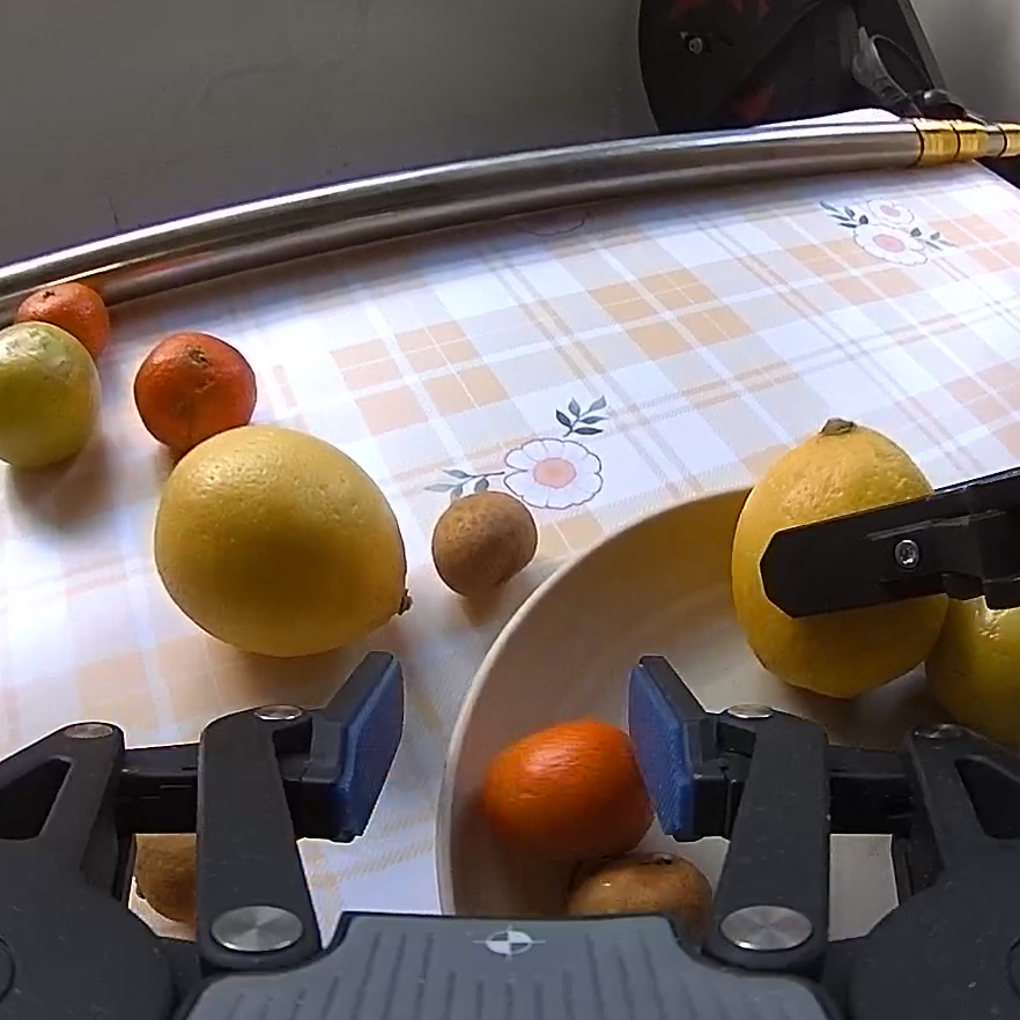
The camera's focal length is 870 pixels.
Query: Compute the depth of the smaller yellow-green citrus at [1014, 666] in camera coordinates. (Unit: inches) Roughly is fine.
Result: 7
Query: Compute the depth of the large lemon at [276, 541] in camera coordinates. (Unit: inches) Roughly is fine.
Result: 7
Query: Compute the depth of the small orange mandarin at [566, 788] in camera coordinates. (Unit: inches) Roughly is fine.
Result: 6
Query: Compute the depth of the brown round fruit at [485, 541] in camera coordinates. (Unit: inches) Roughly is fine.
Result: 9
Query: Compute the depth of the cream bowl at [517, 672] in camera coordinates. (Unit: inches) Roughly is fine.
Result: 7
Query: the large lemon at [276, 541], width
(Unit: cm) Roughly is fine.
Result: 6
